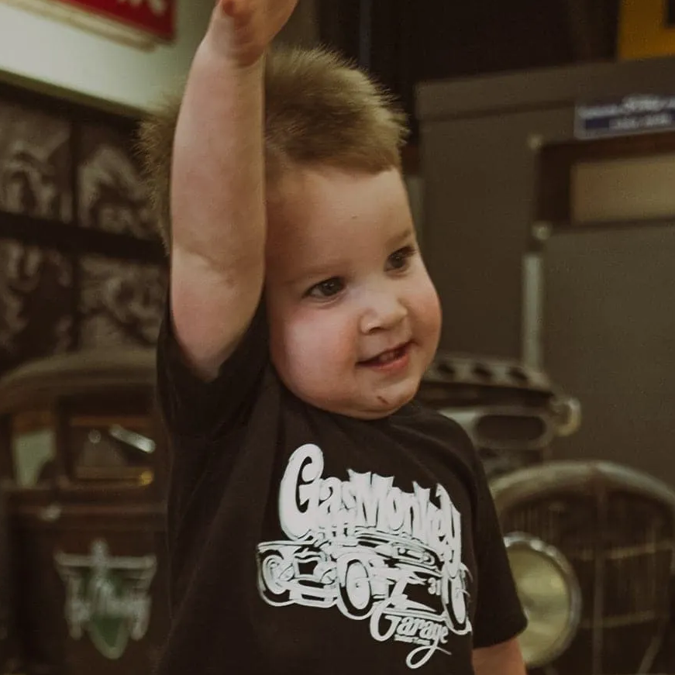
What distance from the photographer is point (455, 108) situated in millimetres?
7067

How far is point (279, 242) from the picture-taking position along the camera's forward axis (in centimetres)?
121

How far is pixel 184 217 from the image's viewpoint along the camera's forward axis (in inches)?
44.3

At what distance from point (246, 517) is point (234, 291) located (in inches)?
6.9

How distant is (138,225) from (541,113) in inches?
99.7

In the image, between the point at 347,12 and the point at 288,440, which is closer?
the point at 288,440

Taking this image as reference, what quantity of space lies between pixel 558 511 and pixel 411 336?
2.49m

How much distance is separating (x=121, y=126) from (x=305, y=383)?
7258 millimetres

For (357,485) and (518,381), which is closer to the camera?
(357,485)

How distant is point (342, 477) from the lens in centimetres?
121

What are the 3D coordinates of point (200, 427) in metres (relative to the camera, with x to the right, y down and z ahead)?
(-0.11, 0.07, 1.21)

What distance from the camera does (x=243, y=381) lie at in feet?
3.94

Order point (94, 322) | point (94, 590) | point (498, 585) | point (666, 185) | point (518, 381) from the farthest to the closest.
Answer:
point (94, 322) → point (666, 185) → point (94, 590) → point (518, 381) → point (498, 585)

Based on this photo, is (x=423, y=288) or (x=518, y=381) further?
(x=518, y=381)

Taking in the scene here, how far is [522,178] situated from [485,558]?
18.3ft

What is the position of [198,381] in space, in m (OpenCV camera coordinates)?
(-0.10, 0.03, 1.18)

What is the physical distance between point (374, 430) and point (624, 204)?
5762 millimetres

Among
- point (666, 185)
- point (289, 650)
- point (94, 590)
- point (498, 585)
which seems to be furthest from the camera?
point (666, 185)

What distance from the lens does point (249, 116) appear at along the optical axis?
1.10 m

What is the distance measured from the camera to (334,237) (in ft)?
3.97

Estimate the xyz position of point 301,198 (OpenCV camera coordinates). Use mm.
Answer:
(-27, -106, 1209)

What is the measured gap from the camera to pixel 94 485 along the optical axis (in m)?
5.18

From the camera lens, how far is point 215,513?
3.99 feet
